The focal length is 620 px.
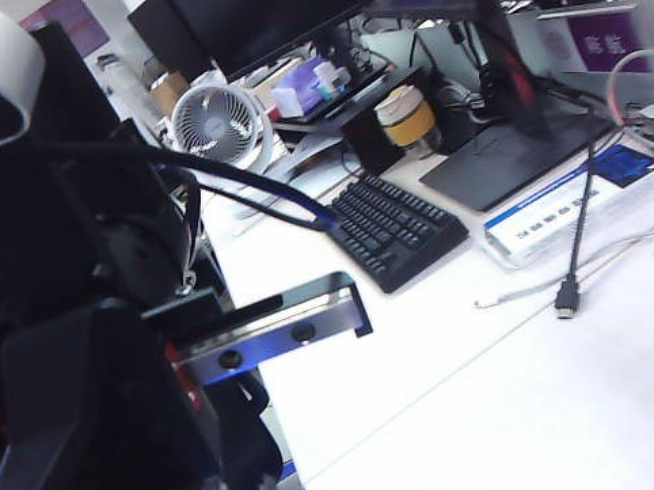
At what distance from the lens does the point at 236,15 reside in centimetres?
135.0

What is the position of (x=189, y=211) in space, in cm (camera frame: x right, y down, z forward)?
(-6.0, -1.5, 26.8)

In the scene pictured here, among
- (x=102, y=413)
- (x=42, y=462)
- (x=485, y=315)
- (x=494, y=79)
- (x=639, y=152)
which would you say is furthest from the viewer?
(x=494, y=79)

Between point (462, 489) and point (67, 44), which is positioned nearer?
point (67, 44)

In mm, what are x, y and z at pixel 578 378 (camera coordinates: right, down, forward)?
(210, 111, 525)

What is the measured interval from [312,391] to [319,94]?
77.4cm

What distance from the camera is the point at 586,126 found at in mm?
843

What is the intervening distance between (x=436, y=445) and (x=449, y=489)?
5.0 cm

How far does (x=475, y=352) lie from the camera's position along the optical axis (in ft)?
2.032

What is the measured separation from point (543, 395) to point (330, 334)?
1.397 feet

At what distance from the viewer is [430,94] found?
1.147 m

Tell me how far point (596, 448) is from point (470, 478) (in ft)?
0.324

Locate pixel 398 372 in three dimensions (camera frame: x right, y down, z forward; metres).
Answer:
(0.076, 0.136, 0.659)

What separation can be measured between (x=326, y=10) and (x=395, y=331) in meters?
0.735

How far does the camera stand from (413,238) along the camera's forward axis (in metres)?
0.814

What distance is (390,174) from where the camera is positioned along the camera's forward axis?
3.765 feet

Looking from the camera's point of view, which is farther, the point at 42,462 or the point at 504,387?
the point at 504,387

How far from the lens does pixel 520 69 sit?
0.864m

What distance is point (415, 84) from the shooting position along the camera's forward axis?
1.153 m

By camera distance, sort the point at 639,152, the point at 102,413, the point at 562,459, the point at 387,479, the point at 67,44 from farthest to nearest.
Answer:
the point at 639,152 → the point at 387,479 → the point at 562,459 → the point at 67,44 → the point at 102,413

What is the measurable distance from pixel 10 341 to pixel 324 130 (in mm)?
1139

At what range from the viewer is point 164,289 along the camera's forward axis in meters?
0.195

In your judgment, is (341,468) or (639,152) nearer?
(341,468)
